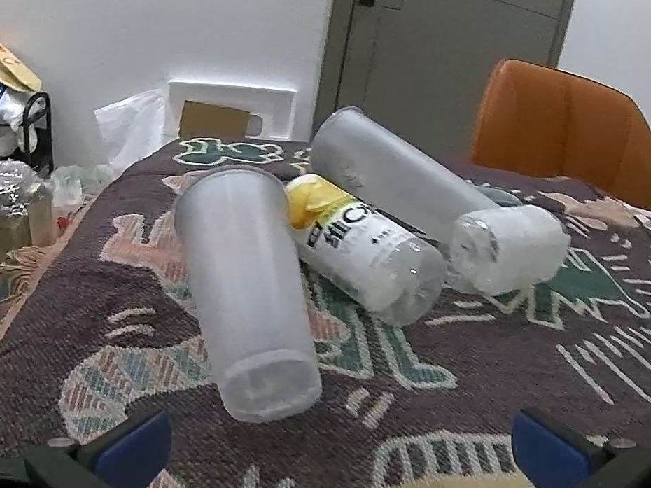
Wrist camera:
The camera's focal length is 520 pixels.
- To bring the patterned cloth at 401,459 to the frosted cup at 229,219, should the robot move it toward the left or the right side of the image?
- Left
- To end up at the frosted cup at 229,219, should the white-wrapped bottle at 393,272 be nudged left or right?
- Left
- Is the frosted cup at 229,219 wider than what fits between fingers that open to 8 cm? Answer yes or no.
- No
